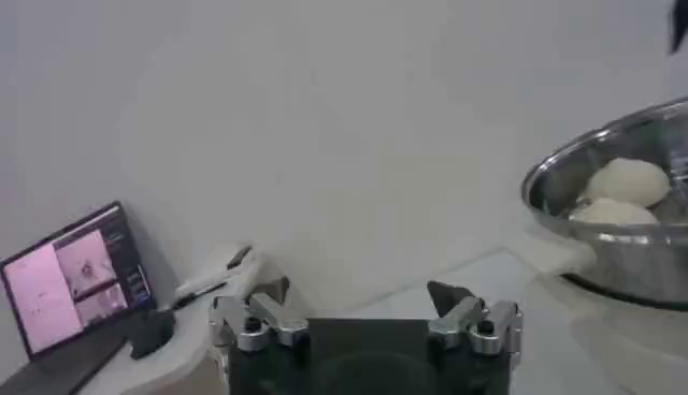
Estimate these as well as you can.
Tell me if point (543, 120) is nearer to the camera than 150 centimetres. True or false? True
Give a pixel on the steamer, and its distance along the optical axis in cm. (613, 225), 26.7 centimetres
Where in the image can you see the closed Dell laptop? I can't spot any closed Dell laptop.
